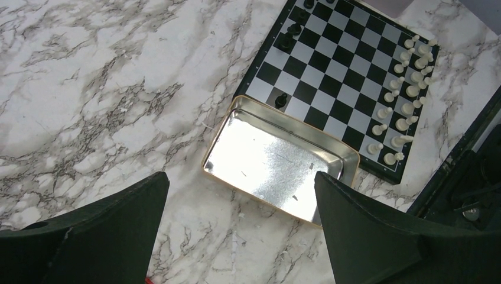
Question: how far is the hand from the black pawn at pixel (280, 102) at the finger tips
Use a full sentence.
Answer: Measured at the fingertips, my distance to the black pawn at pixel (280, 102) is 250 millimetres.

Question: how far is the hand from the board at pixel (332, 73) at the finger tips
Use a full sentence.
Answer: Measured at the fingertips, my distance to the board at pixel (332, 73) is 326 millimetres.

